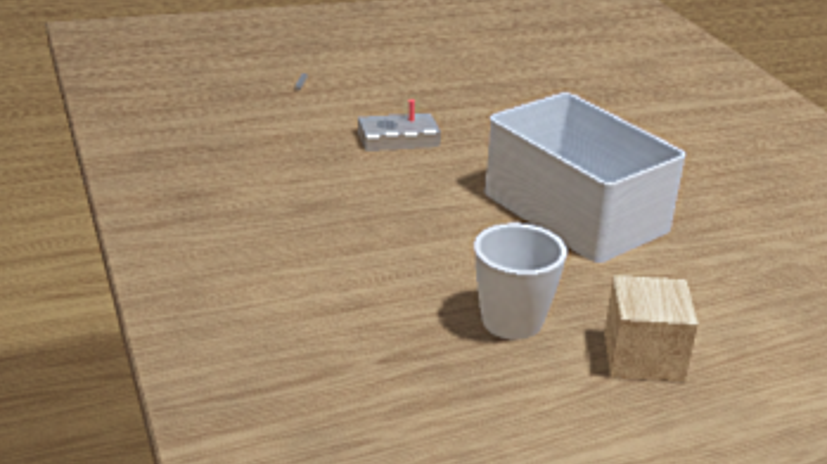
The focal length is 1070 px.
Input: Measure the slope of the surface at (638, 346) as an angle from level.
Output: 90 degrees.
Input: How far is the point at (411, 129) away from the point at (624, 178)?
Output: 24.6 centimetres.
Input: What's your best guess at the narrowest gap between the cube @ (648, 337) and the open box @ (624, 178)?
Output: 9.2 centimetres.
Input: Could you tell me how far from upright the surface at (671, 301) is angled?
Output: 90 degrees.
